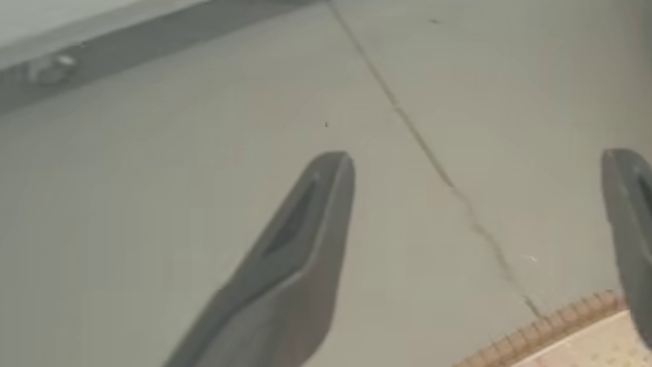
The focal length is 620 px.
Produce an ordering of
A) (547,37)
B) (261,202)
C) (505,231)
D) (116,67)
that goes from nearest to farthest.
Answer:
(505,231) < (261,202) < (547,37) < (116,67)

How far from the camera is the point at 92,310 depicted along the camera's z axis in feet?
1.649

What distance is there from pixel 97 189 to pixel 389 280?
0.256 m

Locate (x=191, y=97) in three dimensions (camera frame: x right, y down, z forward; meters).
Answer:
(-0.119, -0.081, 0.612)

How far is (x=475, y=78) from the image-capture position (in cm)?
57.0

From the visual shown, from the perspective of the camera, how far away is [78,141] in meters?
0.602

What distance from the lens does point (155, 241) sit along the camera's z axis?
1.727 ft

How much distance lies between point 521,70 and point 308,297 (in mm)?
527

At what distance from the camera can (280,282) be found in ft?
0.281

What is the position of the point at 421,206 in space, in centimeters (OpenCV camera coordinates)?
(7.6, 1.9, 50.0)

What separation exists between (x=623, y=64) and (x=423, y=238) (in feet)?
0.884

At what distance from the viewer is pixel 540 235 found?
1.527ft

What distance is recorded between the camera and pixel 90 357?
1.585 feet

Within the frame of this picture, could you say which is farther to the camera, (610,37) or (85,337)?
(610,37)

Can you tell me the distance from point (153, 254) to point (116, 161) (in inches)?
4.12

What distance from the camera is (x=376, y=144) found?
54.5 centimetres

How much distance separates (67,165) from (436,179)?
0.309 meters

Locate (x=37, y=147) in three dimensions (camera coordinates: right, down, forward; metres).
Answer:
(-0.240, -0.033, 0.604)

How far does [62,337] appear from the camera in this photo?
49.6cm

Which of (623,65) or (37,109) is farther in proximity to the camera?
(37,109)

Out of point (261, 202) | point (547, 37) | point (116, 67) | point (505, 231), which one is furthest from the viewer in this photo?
point (116, 67)

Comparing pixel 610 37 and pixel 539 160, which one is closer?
pixel 539 160

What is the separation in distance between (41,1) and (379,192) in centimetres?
30.6
